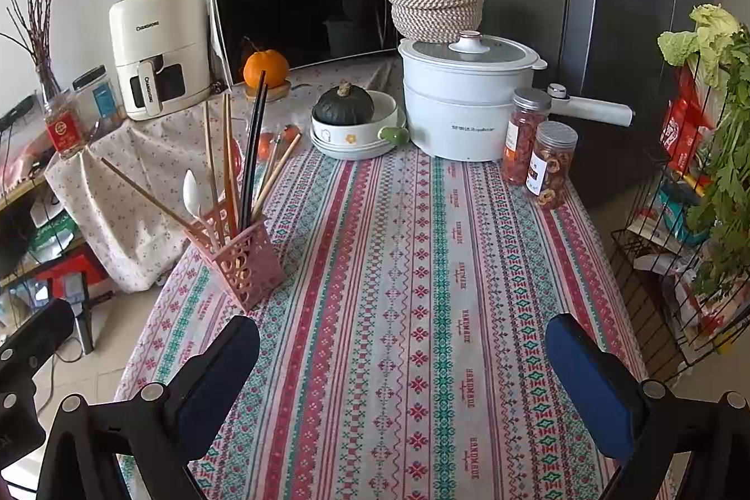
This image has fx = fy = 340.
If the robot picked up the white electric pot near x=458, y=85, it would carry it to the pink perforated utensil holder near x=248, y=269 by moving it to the left in the frame.
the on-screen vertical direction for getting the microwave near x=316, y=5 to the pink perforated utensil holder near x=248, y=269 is down
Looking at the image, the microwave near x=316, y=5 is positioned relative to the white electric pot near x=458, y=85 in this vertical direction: up.
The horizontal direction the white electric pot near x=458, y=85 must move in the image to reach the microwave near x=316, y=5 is left.
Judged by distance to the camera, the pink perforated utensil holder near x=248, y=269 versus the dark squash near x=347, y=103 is closer.
